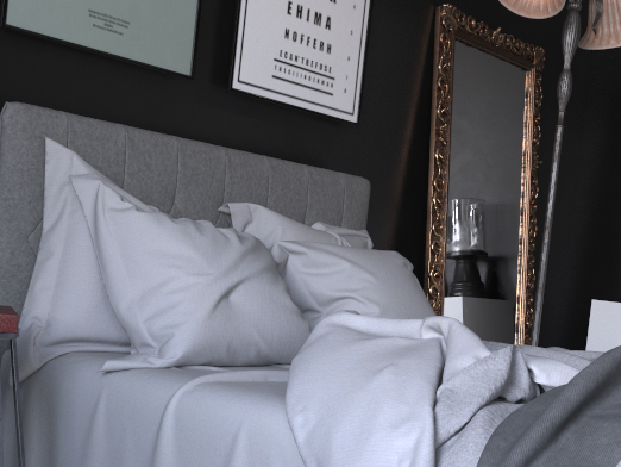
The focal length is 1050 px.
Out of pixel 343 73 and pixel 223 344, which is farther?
pixel 343 73

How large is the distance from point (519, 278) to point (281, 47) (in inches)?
81.6

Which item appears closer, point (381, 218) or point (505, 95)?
point (381, 218)

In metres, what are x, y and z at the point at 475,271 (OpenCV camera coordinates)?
(0.82, 0.19, 5.24)

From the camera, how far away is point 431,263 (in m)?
4.94

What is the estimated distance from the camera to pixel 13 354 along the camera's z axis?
258cm

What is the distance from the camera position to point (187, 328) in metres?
2.92

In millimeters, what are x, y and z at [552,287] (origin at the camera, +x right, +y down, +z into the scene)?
(1418, 317, 6139)

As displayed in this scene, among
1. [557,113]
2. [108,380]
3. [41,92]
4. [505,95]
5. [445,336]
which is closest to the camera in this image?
[445,336]

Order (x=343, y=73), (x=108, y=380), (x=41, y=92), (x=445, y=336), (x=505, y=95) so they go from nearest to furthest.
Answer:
(x=445, y=336), (x=108, y=380), (x=41, y=92), (x=343, y=73), (x=505, y=95)

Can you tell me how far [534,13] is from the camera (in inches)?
177

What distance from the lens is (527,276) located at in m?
5.61

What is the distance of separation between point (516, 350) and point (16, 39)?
75.2 inches

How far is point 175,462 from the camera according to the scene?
8.56 feet

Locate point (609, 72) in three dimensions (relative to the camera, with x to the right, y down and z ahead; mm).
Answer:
(1726, -926, 6129)

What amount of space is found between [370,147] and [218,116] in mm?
942

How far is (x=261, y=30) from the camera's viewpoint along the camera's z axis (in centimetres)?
411

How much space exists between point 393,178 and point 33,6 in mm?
2024

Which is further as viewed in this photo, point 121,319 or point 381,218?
point 381,218

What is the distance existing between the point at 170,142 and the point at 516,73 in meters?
2.52

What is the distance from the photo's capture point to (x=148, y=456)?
268cm

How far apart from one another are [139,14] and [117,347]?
120 centimetres

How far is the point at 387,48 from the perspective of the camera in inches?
189
